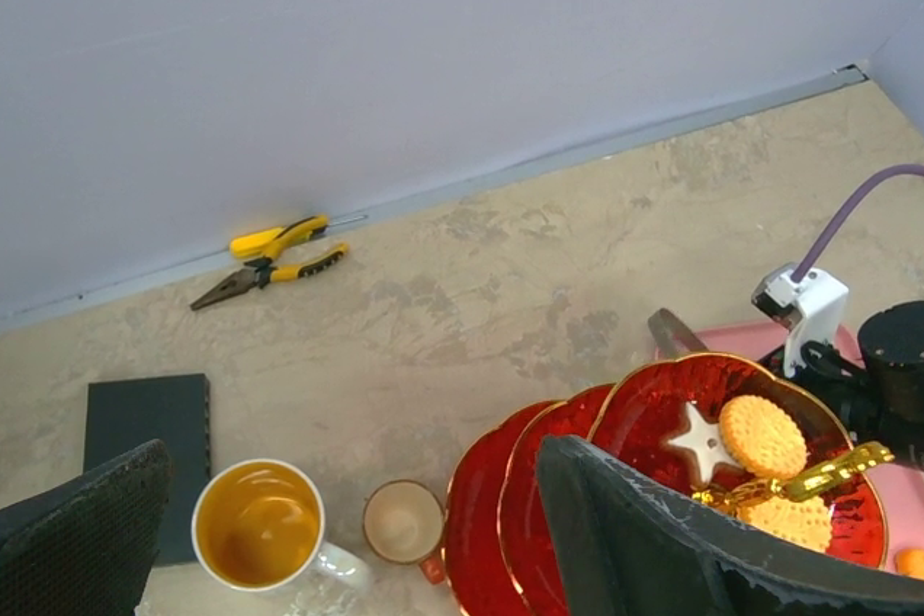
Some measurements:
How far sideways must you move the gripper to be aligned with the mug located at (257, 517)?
left 0.100 meters

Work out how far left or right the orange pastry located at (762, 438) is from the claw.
right 0.203 meters

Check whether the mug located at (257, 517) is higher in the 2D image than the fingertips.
no

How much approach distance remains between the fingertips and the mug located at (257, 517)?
0.146 meters

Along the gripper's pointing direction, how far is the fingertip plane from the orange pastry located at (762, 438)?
0.105 meters

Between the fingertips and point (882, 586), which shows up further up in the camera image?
the fingertips

